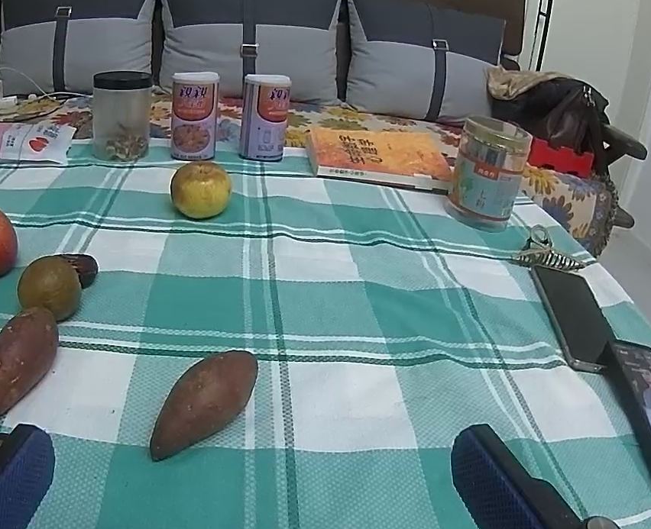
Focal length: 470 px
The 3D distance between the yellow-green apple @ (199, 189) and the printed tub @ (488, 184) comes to 34 cm.
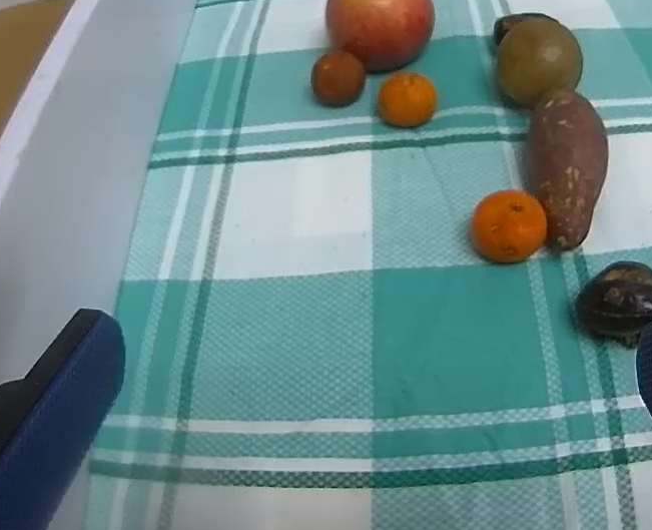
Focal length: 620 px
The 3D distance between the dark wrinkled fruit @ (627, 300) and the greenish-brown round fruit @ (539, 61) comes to 14 cm.
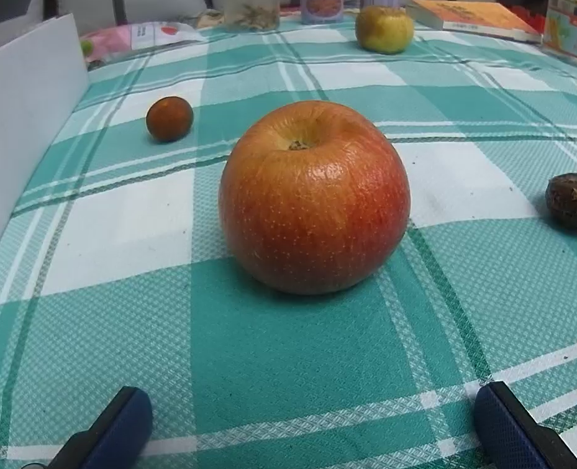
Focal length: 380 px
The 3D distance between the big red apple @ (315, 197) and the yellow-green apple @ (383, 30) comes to 33 cm.
